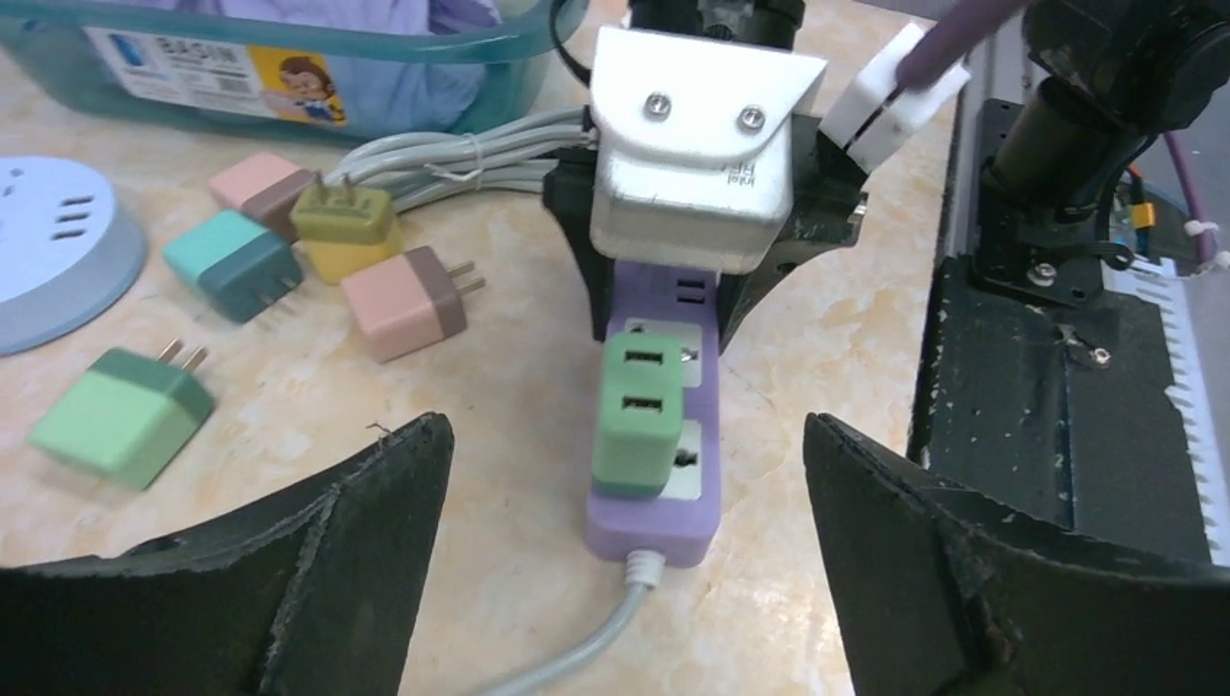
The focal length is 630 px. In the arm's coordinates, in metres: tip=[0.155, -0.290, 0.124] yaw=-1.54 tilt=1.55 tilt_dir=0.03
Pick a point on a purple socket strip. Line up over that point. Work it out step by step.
Purple socket strip: pixel (650, 515)
Going straight down, the gripper lands at: (616, 587)
Offset right in the picture ≈ 0.011 m
Offset up in the picture ≈ 0.016 m
Picture right, in the arm's axes = (cos(yaw), sin(yaw)) = (cos(-1.54), sin(-1.54)) = (0.031, -1.000)
Picture up, in the arm's axes = (-sin(yaw), cos(yaw)) = (1.000, 0.031)
Move = offset right · picture right + offset up · picture up = 0.011 · (0.031, -1.000) + 0.016 · (1.000, 0.031) = (0.016, -0.011) m
New position = tip + move = (0.155, -0.290) + (0.016, -0.011) = (0.171, -0.301) m
Distance to move = √(0.016² + (-0.011)²) = 0.019 m
Lined up before the move (within 0.02 m)? 0.019 < 0.02, so yes
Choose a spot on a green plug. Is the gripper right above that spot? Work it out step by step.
Green plug: pixel (640, 406)
Going straight down, the gripper lands at: (616, 587)
Offset right in the picture ≈ 0.006 m
Offset up in the picture ≈ 0.032 m
Picture right, in the arm's axes = (cos(yaw), sin(yaw)) = (cos(-1.54), sin(-1.54)) = (0.031, -1.000)
Picture up, in the arm's axes = (-sin(yaw), cos(yaw)) = (1.000, 0.031)
Move = offset right · picture right + offset up · picture up = 0.006 · (0.031, -1.000) + 0.032 · (1.000, 0.031) = (0.032, -0.005) m
New position = tip + move = (0.155, -0.290) + (0.032, -0.005) = (0.187, -0.295) m
Distance to move = √(0.032² + (-0.005)²) = 0.032 m
Lined up (within 0.02 m)? 0.032 ≥ 0.02, so no
